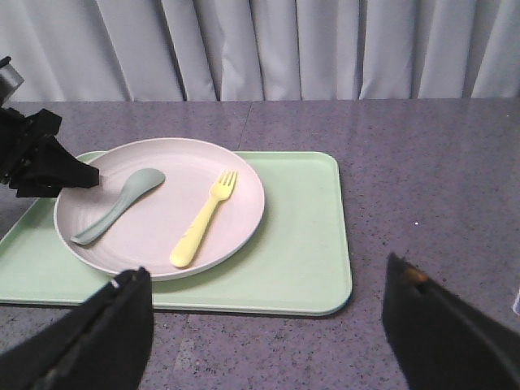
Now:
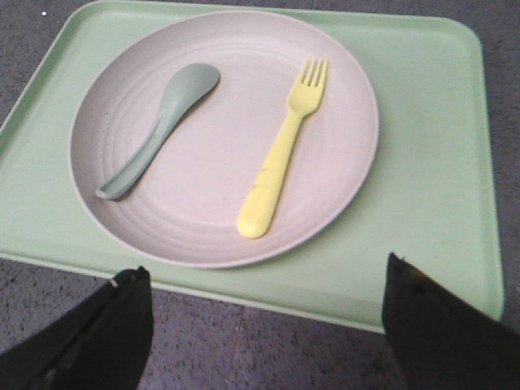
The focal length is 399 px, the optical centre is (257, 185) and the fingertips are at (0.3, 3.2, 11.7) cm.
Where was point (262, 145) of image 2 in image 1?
[191, 216]
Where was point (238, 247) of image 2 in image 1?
[170, 274]
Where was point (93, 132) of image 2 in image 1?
[71, 205]
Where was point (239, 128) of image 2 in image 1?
[176, 206]
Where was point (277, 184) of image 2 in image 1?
[200, 235]
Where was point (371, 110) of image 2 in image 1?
[261, 197]
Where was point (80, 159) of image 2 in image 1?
[62, 219]
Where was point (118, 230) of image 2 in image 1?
[90, 261]
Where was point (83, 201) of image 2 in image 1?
[66, 243]
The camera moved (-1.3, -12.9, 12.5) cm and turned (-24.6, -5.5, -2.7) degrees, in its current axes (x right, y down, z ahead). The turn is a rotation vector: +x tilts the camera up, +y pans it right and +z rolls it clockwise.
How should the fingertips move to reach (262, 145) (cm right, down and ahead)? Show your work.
Same point in image 1: (191, 216)
Lens distortion: small
Without the rotation = (191, 216) rotated by (24.6, 5.5, 2.7) degrees = (230, 37)
Shift in y = 37 - 145 = -108 px
Pixels from centre = 37 - 185 = -148 px
Depth = (focal length * move down - pixels from centre * move ahead) / shift = (399 * (-12.9) - (-148) * 12.5) / (-108) = (-5147.1 - (-1850)) / (-108) = -3297.1 / (-108) = 30.5 cm
Right of the camera = (x - centre x) * depth / focal length = (262 - 257) * 30.5 / 399 = 0.4 cm
Down from the camera = (y - centre y) * depth / focal length = (145 - 185) * 30.5 / 399 = -3.1 cm
Offset = (right, down, depth) - fingertips = (0.4, -3.1, 30.5) - (0.3, 3.2, 11.7) = (0.1, -6.3, 18.8) cm
Would the fingertips close on that exact spot? no
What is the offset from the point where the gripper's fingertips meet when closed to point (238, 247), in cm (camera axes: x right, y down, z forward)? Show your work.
Same point in image 1: (170, 274)
Lens distortion: small
Without the rotation = (170, 274) rotated by (24.6, 5.5, 2.7) degrees = (210, 97)
Shift in y = 97 - 247 = -150 px
Pixels from centre = 97 - 185 = -88 px
Depth = (focal length * move down - pixels from centre * move ahead) / shift = (399 * (-12.9) - (-88) * 12.5) / (-150) = (-5147.1 - (-1100)) / (-150) = -4047.1 / (-150) = 27.0 cm
Right of the camera = (x - centre x) * depth / focal length = (238 - 257) * 27.0 / 399 = -1.3 cm
Down from the camera = (y - centre y) * depth / focal length = (247 - 185) * 27.0 / 399 = 4.2 cm
Offset = (right, down, depth) - fingertips = (-1.3, 4.2, 27.0) - (0.3, 3.2, 11.7) = (-1.6, 1.0, 15.3) cm
Would the fingertips close on that exact spot? no
